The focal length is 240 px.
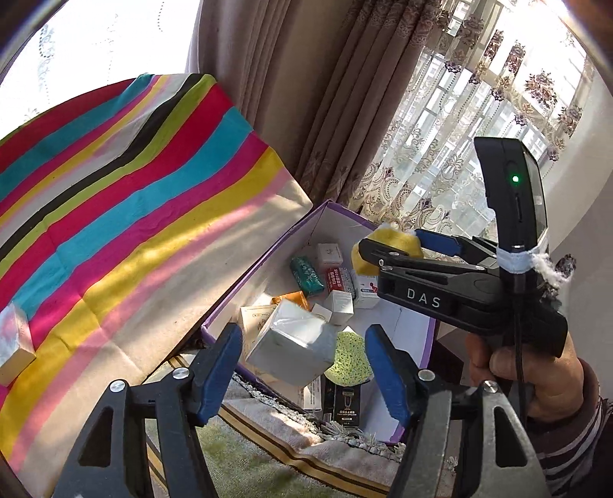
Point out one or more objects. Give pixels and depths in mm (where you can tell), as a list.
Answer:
- tilted silver box (291, 353)
- sponge (400, 240): 178 mm
- purple-rimmed storage box (268, 264)

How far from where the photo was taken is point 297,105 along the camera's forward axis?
2.468 feet

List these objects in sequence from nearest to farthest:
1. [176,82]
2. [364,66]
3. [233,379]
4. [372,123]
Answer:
[233,379]
[176,82]
[364,66]
[372,123]

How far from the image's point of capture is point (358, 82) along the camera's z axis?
648 mm

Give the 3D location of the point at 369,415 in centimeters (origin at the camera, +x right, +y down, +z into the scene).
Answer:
(9.5, 21.2, 27.6)

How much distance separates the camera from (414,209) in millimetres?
969

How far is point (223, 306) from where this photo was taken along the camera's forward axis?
235 millimetres

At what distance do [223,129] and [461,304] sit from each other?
425mm

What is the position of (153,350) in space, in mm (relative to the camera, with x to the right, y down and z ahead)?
(-140, 80, 180)

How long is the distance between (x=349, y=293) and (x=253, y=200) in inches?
8.23

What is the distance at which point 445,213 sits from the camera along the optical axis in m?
0.92

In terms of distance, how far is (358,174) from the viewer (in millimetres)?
940

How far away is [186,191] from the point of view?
0.32m

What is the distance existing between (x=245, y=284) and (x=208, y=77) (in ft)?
1.31

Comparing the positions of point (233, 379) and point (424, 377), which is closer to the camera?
point (424, 377)

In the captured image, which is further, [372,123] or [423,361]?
[372,123]

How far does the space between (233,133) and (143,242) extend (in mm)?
243

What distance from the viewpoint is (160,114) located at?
329 millimetres
